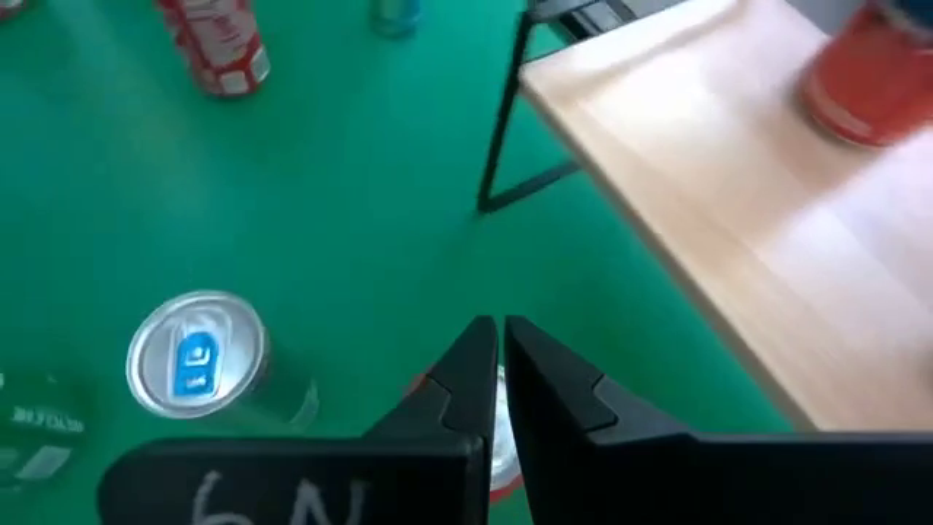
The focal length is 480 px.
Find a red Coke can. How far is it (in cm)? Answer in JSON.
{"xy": [212, 24], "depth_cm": 33.9}
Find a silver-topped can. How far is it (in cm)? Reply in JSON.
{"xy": [206, 372], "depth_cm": 18.7}
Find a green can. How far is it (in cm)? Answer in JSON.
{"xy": [44, 410], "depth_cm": 25.4}
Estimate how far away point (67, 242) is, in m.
0.340
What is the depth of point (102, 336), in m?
0.315
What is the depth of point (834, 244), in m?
0.225
